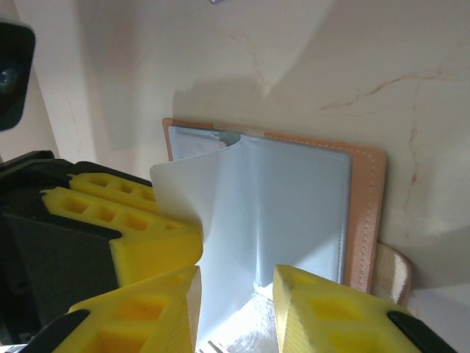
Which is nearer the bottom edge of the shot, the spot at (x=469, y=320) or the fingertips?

the spot at (x=469, y=320)

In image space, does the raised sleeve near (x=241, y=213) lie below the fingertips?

no

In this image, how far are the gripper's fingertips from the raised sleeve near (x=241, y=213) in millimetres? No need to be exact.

58

